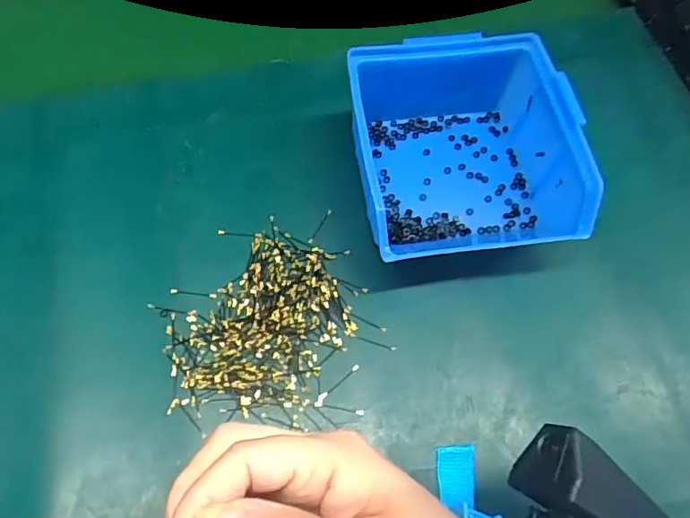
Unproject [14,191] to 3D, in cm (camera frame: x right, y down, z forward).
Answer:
(-21.6, -4.4, 34.6)

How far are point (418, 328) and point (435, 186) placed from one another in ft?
0.32

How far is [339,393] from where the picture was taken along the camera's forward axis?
0.973 ft

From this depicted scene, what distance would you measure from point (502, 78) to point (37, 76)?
0.33 m

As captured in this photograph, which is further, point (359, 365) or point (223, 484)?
point (359, 365)

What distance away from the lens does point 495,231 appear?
1.122 feet

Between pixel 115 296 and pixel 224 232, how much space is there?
0.246ft

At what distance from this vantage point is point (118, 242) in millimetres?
334

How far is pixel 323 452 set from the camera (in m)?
0.18

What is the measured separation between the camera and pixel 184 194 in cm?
34.8

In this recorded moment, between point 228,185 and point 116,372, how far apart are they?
0.444ft

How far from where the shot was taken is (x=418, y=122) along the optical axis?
37.6 centimetres

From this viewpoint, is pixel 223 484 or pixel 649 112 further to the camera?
pixel 649 112

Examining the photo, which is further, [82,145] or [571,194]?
[82,145]

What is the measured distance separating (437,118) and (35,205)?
0.28 metres

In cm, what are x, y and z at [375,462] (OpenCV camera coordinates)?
(1.0, 7.0, 18.2)

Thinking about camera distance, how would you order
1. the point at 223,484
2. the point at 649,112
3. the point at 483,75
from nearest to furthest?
the point at 223,484, the point at 483,75, the point at 649,112

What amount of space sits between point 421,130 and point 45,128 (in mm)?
264

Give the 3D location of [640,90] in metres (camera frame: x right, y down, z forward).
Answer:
(0.238, -0.135, 0.426)

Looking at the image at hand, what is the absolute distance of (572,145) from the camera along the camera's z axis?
30.3 centimetres

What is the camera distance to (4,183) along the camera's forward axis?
34.8 cm

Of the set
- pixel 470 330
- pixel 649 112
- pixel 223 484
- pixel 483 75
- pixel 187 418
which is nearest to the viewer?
pixel 223 484

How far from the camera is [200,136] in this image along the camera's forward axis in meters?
0.37
